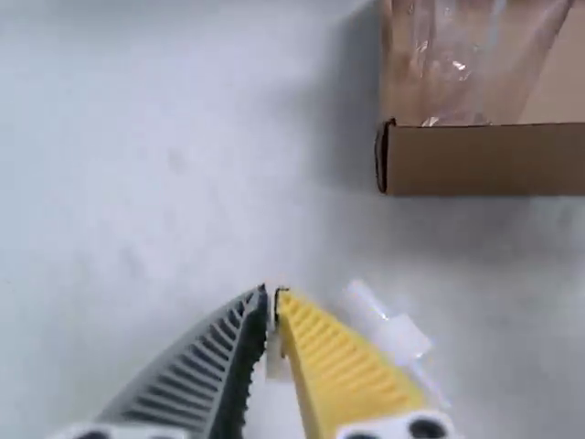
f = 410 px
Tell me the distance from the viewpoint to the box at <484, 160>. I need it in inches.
Approximately 6.5 in

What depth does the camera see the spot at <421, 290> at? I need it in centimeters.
Approximately 17.4 cm

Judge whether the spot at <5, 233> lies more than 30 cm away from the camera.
No

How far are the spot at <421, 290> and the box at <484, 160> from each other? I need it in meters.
Approximately 0.058 m

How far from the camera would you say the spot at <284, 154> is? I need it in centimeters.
Approximately 22.3 cm

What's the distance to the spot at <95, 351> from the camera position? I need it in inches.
Approximately 7.3 in

